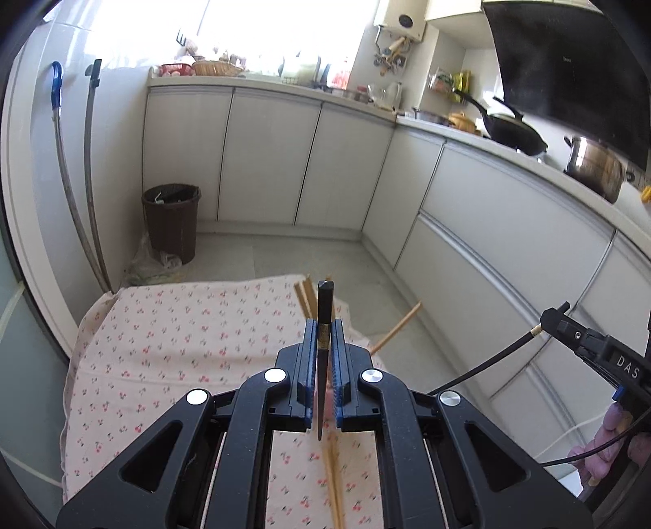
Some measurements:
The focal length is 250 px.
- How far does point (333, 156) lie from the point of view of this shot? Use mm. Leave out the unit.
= 1139
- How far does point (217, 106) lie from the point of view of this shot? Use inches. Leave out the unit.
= 32.9
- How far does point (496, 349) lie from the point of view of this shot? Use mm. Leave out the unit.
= 627
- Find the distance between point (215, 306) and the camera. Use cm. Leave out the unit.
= 49.2
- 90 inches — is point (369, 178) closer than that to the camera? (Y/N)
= Y
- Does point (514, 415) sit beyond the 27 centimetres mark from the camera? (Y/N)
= Y
